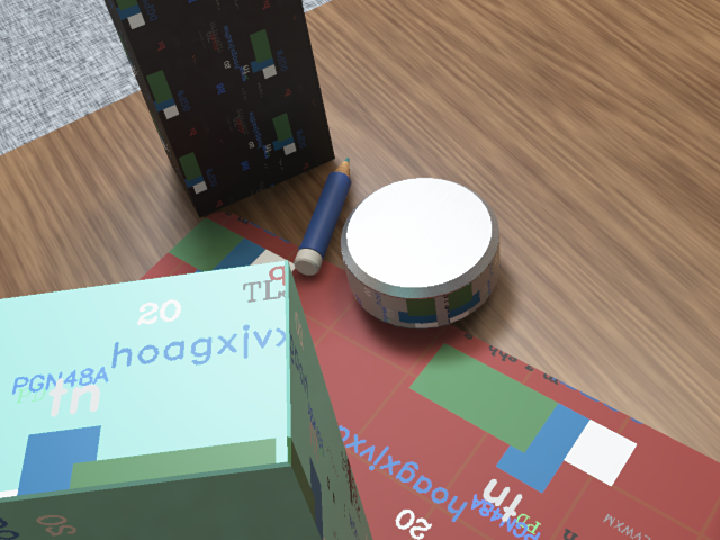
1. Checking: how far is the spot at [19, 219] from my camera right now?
57.9 centimetres, roughly.
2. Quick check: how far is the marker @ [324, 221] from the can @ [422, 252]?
7.7 centimetres
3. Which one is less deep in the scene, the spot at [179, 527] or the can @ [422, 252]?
That's the spot at [179, 527].
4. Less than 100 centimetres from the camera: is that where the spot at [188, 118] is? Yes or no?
Yes
